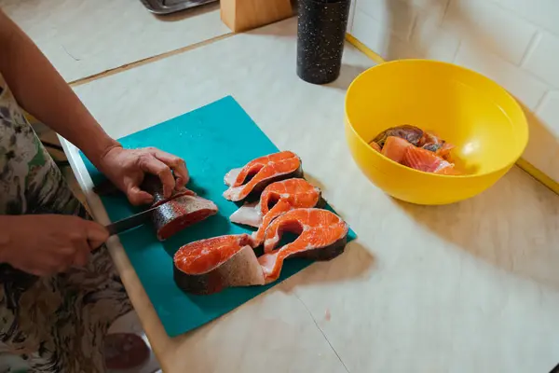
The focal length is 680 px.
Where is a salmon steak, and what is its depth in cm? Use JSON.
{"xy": [277, 204], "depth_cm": 93.9}
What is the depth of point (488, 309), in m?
0.885
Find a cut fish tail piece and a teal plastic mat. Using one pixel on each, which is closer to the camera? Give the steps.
Cut fish tail piece: at (217, 265), depth ≈ 87.2 cm
Teal plastic mat: at (207, 168), depth ≈ 101.9 cm
Depths: 87.2 < 101.9
Answer: cut fish tail piece
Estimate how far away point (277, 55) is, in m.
1.226
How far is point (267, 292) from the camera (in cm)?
88.8
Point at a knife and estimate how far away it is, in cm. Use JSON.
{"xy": [130, 222], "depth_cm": 92.0}
